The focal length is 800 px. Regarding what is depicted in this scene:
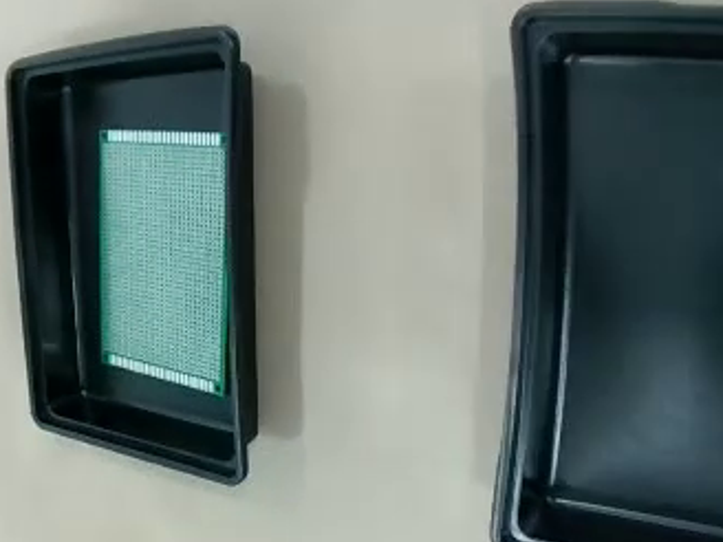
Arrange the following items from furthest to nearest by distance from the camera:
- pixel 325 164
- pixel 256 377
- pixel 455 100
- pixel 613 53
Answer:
1. pixel 256 377
2. pixel 325 164
3. pixel 455 100
4. pixel 613 53

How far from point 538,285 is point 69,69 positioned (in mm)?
231

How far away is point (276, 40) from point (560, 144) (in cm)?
12.6

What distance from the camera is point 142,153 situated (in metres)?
0.359

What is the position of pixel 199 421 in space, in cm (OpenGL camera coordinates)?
(-7.7, -7.2, -36.4)

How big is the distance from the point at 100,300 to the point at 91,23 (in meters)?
0.142

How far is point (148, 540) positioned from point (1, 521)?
0.446ft

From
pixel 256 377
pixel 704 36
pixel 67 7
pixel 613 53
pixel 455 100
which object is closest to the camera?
pixel 704 36

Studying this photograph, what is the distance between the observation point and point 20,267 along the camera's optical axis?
1.208 ft

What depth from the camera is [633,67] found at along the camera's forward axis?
0.848ft

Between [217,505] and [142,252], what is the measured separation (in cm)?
13.0

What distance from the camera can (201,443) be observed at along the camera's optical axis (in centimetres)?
34.4

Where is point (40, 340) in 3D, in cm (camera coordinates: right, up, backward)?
(-16.2, -3.4, -37.6)

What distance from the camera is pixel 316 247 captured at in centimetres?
32.6

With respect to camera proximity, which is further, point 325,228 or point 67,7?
point 67,7

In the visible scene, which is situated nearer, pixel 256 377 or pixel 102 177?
pixel 256 377

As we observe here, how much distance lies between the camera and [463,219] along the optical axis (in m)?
0.296

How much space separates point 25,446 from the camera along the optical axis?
433 millimetres

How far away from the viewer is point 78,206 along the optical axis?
0.382 metres

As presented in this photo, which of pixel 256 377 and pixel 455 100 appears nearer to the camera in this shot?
pixel 455 100

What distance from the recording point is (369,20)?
0.301m

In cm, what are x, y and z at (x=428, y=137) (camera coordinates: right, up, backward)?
(2.6, 5.1, -29.8)

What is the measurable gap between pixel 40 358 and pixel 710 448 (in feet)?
1.032
